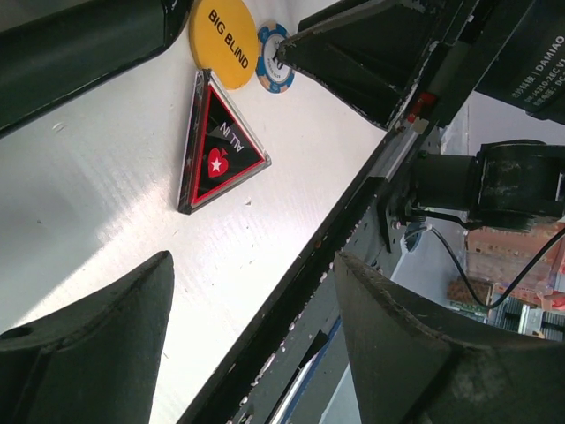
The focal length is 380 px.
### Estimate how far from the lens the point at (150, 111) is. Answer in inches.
around 6.5 in

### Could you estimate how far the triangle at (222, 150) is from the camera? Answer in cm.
around 19.4 cm

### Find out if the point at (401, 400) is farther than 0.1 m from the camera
no

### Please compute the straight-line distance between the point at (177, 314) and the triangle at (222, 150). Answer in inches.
around 3.4 in

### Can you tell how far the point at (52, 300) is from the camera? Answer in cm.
around 13.9 cm

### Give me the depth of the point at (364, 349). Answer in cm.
around 11.0 cm

